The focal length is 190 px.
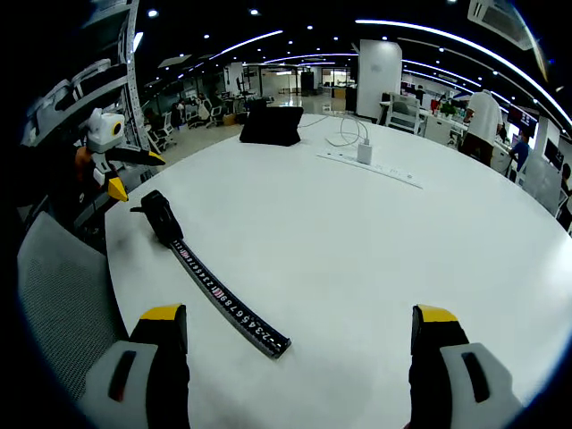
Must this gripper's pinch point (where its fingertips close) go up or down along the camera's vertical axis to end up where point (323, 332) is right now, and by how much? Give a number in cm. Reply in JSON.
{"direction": "down", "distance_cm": 5.8}

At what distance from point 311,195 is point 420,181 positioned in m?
0.291

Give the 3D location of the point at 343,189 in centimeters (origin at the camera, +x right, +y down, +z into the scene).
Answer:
(10.3, -6.3, 37.8)

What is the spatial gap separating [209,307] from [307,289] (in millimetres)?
123

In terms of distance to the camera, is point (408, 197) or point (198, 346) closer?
point (198, 346)

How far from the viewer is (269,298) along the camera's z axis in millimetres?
210

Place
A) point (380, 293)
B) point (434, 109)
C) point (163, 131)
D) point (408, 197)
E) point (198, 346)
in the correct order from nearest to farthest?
point (198, 346) → point (380, 293) → point (408, 197) → point (434, 109) → point (163, 131)

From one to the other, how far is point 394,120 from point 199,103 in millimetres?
4871

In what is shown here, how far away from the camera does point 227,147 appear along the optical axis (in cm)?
64.4

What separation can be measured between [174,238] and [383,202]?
0.384 meters

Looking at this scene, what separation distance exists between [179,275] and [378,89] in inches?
233.22

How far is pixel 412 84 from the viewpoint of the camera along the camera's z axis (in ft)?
12.733

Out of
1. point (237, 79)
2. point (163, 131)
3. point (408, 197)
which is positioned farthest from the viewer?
point (237, 79)

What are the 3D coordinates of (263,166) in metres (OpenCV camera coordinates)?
(-0.079, -0.138, 0.479)

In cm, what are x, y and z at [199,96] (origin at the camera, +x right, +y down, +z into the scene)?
(-287.3, -378.7, 438.6)

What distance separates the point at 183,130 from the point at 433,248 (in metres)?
5.818

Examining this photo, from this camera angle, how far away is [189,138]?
11.989 feet

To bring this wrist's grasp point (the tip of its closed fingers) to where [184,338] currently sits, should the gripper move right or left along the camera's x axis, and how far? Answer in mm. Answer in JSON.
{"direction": "left", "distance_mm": 65}

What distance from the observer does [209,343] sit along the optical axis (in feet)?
0.537

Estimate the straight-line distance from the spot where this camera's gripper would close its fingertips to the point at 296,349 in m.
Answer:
0.080

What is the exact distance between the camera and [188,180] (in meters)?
0.464

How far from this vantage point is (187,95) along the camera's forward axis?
4.172 m

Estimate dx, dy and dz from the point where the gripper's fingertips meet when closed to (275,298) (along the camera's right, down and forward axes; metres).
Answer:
(-0.025, 0.030, 0.084)

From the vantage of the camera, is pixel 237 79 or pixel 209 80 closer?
pixel 209 80

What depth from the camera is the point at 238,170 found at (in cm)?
47.3

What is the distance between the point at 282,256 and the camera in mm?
258

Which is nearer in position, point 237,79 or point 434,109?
point 434,109
